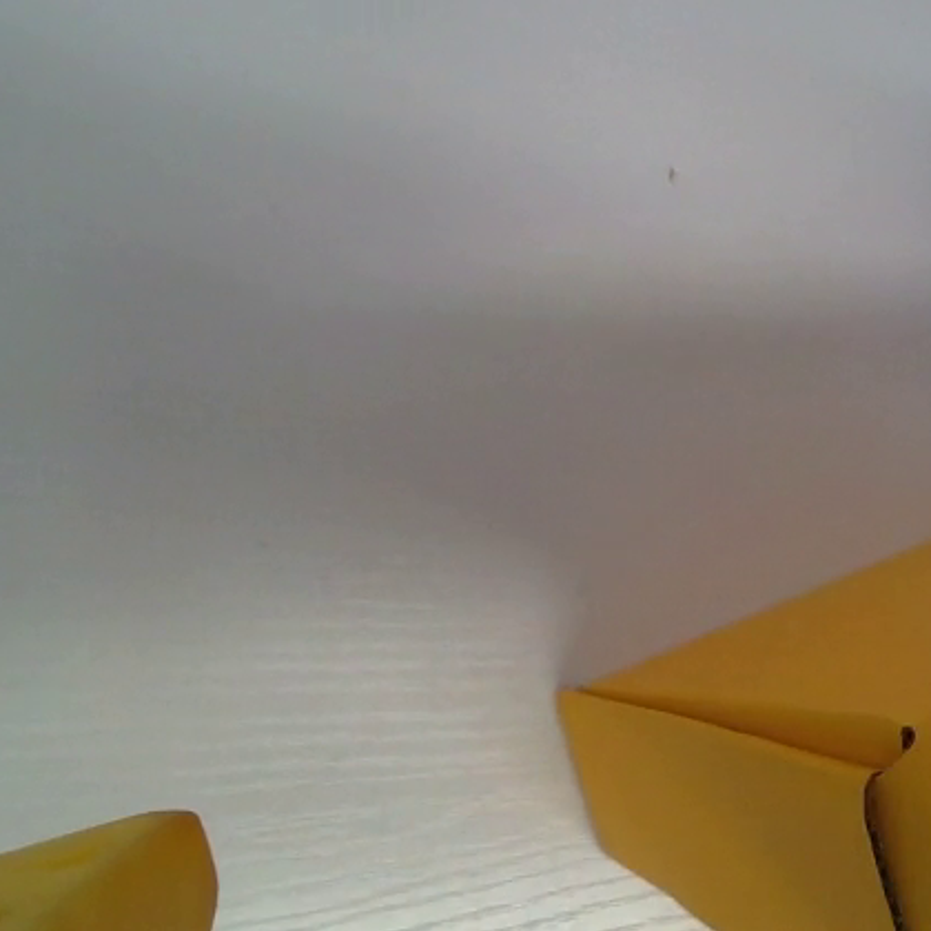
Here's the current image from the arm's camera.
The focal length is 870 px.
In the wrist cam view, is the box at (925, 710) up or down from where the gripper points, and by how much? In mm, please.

9 up

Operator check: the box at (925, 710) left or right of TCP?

right

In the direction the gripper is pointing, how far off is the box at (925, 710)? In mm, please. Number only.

13

